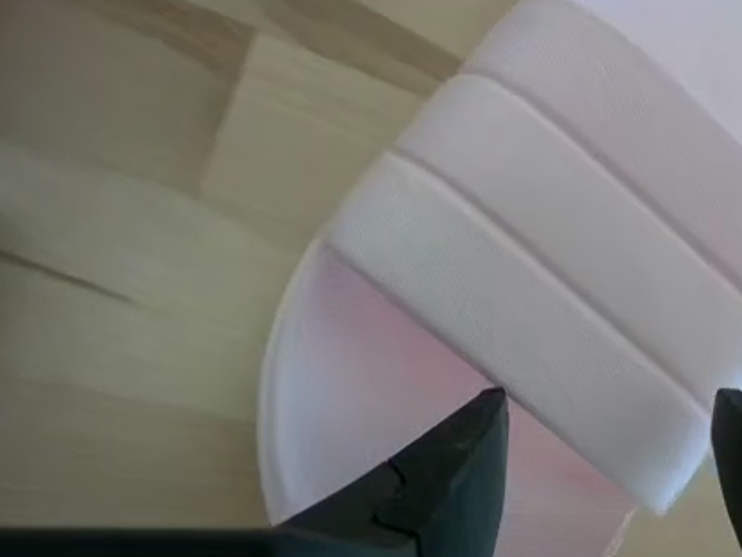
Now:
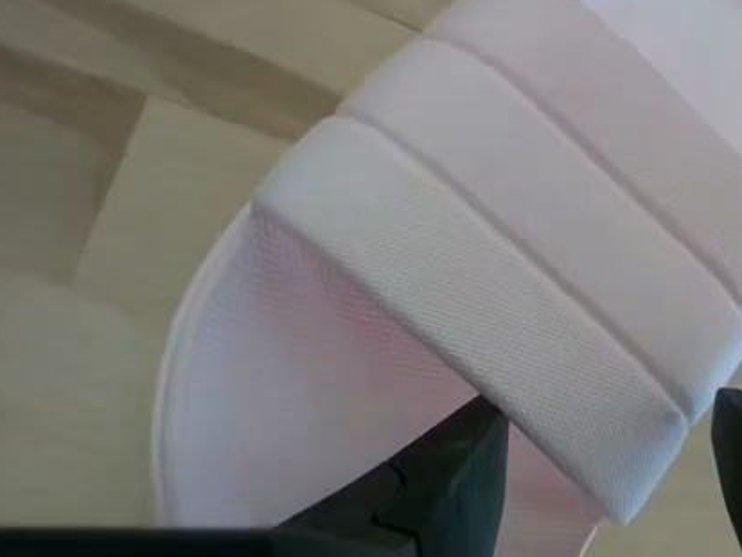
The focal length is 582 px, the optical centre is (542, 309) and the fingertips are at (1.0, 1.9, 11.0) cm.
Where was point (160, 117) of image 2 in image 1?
[269, 51]
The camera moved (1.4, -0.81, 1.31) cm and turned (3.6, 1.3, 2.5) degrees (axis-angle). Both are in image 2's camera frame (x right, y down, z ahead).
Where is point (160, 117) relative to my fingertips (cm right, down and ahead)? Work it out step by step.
Match in image 1: (269, 51)
Lens distortion: small
Without the rotation = (269, 51) rotated by (-3.6, -1.3, -2.5) degrees = (250, 103)
Shift in x = 250 − 160 = 90 px
Pixels from centre = 250 − 542 = -292 px
Depth = (focal length × move right − pixels from centre × move ahead) / shift = (582 × 1.4 − (-292) × 1.31) / 90 = (814.8 − (-382.52)) / 90 = 1197.32 / 90 = 13.3 cm
Right of the camera = (x − centre x) × depth / focal length = (160 − 542) × 13.3 / 582 = -8.7 cm
Down from the camera = (y − centre y) × depth / focal length = (117 − 309) × 13.3 / 582 = -4.4 cm
Offset = (right, down, depth) − fingertips = (-8.7, -4.4, 13.3) − (1.0, 1.9, 11.0) = (-9.7, -6.3, 2.3) cm
Would the fingertips close on that exact spot? no
